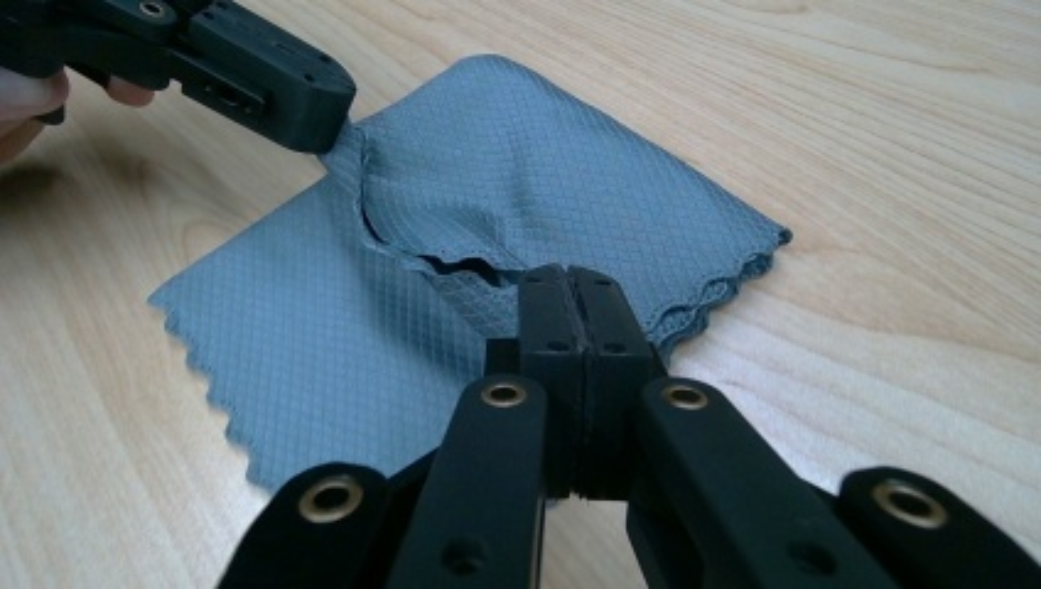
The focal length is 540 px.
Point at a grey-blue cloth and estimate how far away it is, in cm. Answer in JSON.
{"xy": [335, 315], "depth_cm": 14.7}
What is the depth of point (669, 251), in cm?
13.7
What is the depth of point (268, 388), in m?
0.134
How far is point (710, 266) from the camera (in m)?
0.132
